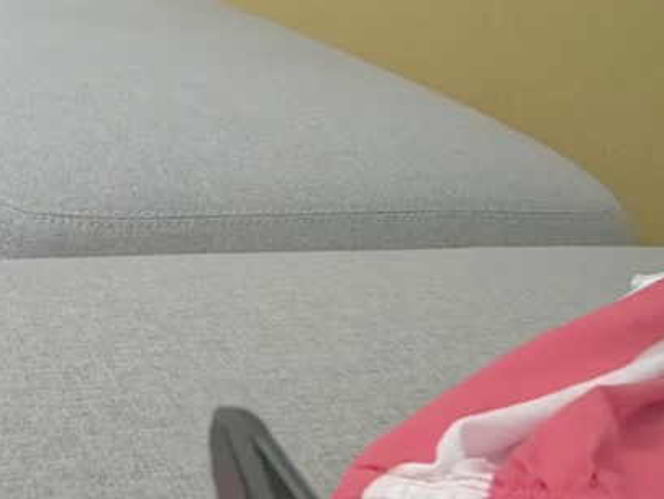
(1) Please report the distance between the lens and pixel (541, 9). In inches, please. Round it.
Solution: 35 in.
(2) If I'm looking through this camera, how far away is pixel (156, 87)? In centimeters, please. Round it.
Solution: 67 cm.
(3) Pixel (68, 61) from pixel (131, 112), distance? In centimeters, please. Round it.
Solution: 15 cm.
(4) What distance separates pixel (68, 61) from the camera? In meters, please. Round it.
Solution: 0.71 m.
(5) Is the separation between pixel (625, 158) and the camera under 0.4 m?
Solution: No.
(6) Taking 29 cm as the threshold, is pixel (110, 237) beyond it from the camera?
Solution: Yes.
